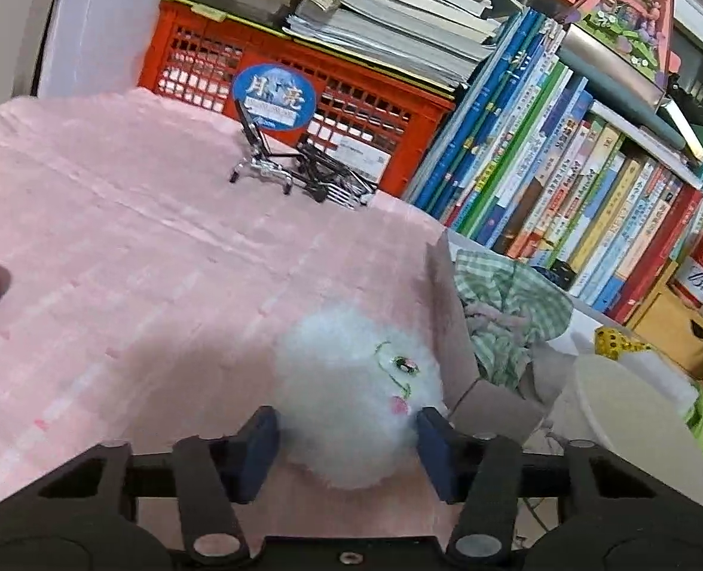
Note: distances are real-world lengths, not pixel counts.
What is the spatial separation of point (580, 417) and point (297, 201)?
0.327m

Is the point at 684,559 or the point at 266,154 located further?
the point at 266,154

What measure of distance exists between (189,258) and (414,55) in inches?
13.50

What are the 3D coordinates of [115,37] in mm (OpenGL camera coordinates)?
(-274, 294, -408)

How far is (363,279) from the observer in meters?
0.320

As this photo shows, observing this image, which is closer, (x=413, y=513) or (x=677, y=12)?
(x=413, y=513)

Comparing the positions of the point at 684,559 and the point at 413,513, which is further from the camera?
the point at 413,513

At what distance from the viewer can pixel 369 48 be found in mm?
430

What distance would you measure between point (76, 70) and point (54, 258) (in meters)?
0.324

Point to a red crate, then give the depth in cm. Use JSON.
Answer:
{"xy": [292, 86], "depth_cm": 48.1}

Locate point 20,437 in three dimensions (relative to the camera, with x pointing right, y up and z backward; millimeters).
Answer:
(-115, -51, -117)

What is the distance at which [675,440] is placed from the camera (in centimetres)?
12.5

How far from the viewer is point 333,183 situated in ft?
1.455

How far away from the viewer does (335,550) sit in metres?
0.058

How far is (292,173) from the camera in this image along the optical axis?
414 millimetres

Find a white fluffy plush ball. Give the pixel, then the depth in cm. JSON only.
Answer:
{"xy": [353, 391], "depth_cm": 13.3}

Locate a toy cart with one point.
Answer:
(299, 171)

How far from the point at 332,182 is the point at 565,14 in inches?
16.50

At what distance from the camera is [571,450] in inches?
3.50

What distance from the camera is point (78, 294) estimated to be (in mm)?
185
